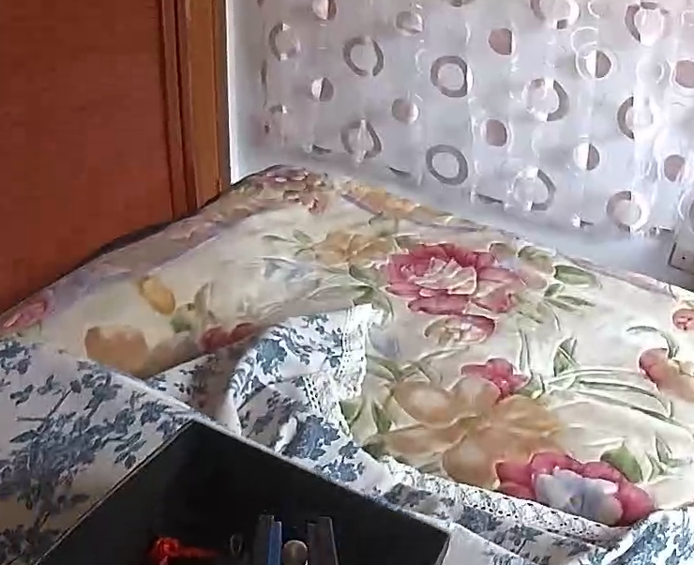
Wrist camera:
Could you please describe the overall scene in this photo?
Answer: The photo shows a bed with a large flowered cover, and a blue and white fabric with lacy edging lying across the front of it. Behind the bed are a reddish-brown wooden panel and a pale, sheer curtain. At the bottom edge there is a dark, box-like object with a bit of something red-orange in front of it.
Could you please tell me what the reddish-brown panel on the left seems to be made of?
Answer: Wood
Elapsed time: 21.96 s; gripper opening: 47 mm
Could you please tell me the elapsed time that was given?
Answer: 21.96 s
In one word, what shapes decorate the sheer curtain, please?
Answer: Circles
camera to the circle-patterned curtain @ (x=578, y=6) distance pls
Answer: ~162 centimeters.
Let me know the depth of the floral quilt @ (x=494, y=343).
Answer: ~93 centimeters.
